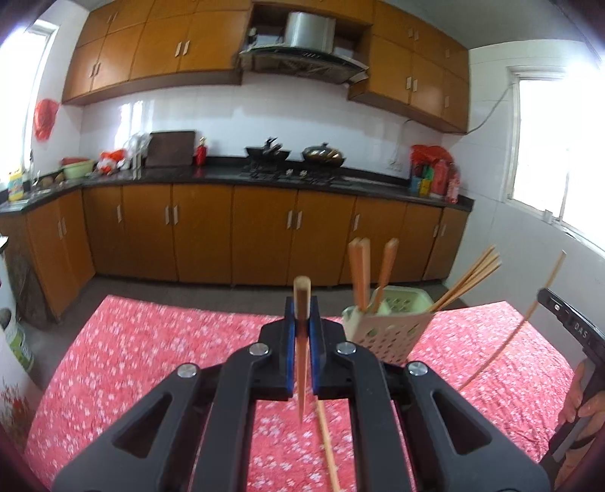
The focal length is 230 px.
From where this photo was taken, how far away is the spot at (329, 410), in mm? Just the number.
279
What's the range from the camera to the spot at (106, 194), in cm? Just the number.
110.5
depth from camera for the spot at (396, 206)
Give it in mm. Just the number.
1540
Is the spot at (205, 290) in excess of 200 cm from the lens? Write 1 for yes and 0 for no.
0
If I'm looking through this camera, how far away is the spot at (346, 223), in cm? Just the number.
152.4
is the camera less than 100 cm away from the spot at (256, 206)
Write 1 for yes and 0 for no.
0
